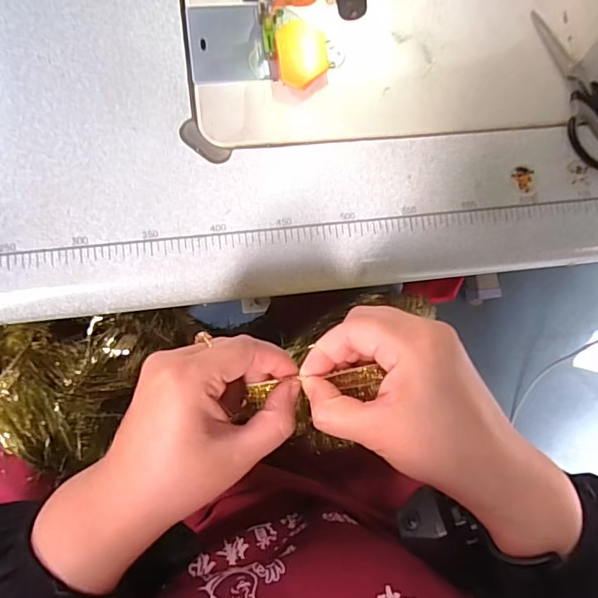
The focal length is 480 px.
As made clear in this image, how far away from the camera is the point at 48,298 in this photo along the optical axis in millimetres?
357

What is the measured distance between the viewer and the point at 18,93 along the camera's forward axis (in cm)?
36.5

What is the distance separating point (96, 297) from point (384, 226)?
0.228m

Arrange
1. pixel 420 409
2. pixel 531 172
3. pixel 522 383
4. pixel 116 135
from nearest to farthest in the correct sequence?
pixel 420 409 < pixel 116 135 < pixel 531 172 < pixel 522 383

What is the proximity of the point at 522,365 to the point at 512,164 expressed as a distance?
0.804 metres

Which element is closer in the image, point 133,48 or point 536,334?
point 133,48

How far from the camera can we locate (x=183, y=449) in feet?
0.781

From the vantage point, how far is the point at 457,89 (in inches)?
16.20

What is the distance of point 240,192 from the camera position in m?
0.375

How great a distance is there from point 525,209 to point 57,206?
1.214 ft

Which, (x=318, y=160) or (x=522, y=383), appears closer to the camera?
(x=318, y=160)

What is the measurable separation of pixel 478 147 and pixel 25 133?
357mm

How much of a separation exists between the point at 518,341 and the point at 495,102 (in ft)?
2.638

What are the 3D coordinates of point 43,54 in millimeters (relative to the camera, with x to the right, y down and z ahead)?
(-195, -187, 371)

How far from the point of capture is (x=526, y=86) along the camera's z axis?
418 mm

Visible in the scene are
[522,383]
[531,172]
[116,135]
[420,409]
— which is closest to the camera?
[420,409]

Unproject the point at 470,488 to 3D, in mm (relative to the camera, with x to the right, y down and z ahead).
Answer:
(82, 91, 232)

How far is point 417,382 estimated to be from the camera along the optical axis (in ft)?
0.771

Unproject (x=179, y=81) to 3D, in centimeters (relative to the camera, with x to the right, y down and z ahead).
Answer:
(-9.4, -17.0, 38.0)

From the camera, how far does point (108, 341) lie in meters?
0.424

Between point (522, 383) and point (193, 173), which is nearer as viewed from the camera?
point (193, 173)

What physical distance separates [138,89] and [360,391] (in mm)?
285

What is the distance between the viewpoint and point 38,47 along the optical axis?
0.370 m
